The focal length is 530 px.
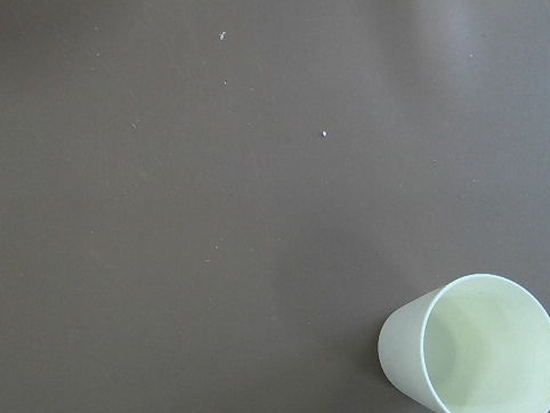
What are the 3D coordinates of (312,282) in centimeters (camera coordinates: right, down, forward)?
(2.4, 4.8, 34.1)

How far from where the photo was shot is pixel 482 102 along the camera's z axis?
400mm

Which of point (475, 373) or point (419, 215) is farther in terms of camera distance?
point (419, 215)

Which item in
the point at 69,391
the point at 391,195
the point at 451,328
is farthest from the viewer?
the point at 391,195

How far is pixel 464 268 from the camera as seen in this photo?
1.195ft

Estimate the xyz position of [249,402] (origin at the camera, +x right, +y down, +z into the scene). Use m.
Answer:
(-0.015, 0.115, 0.317)

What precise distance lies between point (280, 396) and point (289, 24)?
0.255 metres

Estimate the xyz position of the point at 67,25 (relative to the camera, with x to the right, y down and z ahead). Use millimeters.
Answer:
(-140, -122, 352)

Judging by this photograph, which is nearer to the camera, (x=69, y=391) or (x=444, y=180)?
(x=69, y=391)

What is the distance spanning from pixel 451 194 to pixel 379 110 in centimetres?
7.8

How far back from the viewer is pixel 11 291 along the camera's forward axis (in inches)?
12.06

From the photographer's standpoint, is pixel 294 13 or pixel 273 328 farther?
pixel 294 13

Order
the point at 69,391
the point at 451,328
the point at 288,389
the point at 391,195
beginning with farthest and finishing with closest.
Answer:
the point at 391,195
the point at 451,328
the point at 288,389
the point at 69,391

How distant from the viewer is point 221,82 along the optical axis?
0.363 metres

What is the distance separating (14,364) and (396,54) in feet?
1.073

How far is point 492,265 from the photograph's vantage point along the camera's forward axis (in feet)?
1.210

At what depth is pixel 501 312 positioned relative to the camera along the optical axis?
300 millimetres

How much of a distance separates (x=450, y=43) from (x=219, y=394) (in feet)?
0.995

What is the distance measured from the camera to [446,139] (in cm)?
38.6

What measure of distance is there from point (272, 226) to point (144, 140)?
10.0 centimetres

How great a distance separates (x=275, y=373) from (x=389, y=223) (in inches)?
4.89

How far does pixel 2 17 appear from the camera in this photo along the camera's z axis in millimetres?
345

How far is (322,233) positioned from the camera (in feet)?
1.151
